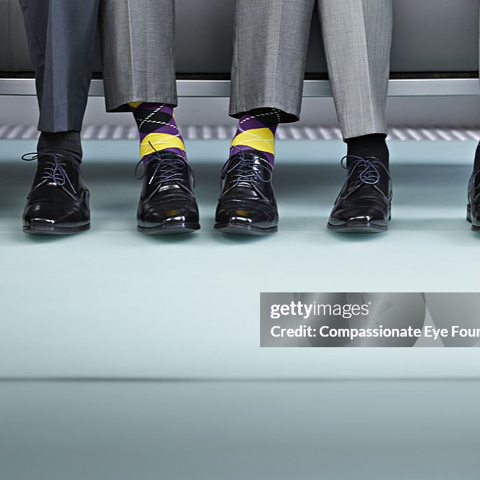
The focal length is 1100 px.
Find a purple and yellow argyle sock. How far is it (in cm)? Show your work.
Pixel: (157, 129)
Edge pixels: (138, 101), (185, 160)
Size in the image = sqrt((185 - 138)**2 + (160 - 101)**2) = 75 px
Physical size ~ 13.3 cm
Distance = focal length * physical size / size in the image = 1100 * 13.3 / 75 = 195.1 cm
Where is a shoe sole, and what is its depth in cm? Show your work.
Pixel: (53, 230)
Edge pixels: (22, 230), (89, 229)
Size in the image = sqrt((89 - 22)**2 + (230 - 229)**2) = 67 px
Physical size ~ 10.7 cm
Distance = focal length * physical size / size in the image = 1100 * 10.7 / 67 = 175.7 cm
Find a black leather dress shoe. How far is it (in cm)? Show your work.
Pixel: (247, 197)
Edge pixels: (246, 235), (248, 150)
Size in the image = sqrt((248 - 246)**2 + (235 - 150)**2) = 85 px
Physical size ~ 13.8 cm
Distance = focal length * physical size / size in the image = 1100 * 13.8 / 85 = 178.6 cm
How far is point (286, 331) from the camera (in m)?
1.59
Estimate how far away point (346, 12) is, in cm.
190.3
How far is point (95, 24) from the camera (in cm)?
189.5
